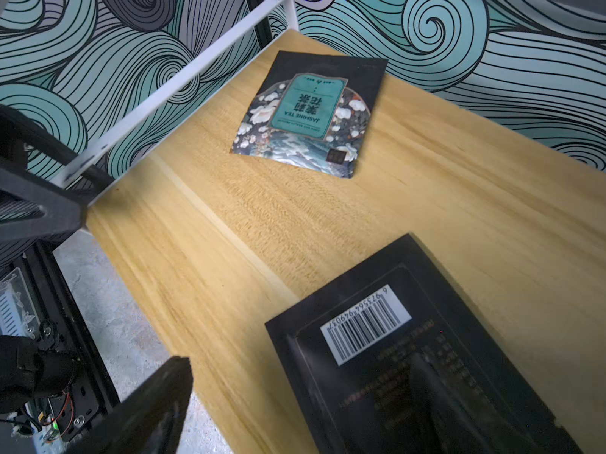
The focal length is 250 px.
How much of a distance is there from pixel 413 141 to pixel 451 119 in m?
0.023

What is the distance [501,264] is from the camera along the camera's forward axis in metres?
0.113

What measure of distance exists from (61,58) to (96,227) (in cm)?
48.7

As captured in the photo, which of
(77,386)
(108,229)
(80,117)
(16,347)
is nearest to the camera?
(108,229)

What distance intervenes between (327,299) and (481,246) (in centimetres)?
7.2

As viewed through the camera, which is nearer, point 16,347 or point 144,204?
point 144,204

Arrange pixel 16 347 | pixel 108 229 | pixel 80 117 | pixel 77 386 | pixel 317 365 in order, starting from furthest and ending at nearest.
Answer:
pixel 80 117
pixel 77 386
pixel 16 347
pixel 108 229
pixel 317 365

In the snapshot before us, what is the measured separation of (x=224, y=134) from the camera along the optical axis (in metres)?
0.168

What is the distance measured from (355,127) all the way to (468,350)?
11.7cm

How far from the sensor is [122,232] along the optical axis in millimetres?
151

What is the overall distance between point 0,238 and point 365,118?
7.95 inches

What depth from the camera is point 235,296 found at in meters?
0.126

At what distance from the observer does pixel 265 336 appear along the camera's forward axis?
0.116 meters

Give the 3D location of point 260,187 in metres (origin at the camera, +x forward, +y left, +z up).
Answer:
(0.149, 0.025, 0.022)

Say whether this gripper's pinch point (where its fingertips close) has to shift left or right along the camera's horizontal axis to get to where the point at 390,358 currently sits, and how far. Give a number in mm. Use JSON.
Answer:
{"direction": "right", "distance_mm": 37}

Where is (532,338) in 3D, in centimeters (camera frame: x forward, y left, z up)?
(10.2, -8.8, -4.0)

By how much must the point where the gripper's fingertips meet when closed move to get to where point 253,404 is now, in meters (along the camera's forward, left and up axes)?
(0.012, 0.019, -0.020)

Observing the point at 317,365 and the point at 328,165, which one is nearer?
the point at 317,365

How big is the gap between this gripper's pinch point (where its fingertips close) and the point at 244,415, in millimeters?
34

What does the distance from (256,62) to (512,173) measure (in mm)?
177

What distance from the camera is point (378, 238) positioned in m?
0.127

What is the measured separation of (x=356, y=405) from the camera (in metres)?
0.100

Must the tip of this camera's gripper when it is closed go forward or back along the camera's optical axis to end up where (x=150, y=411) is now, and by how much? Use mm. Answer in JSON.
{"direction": "back", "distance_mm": 22}

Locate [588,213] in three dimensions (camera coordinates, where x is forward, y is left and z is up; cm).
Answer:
(11.5, -12.4, 0.5)

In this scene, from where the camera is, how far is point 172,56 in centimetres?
55.7

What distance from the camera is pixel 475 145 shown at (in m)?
0.134

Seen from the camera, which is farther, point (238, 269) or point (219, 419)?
point (238, 269)
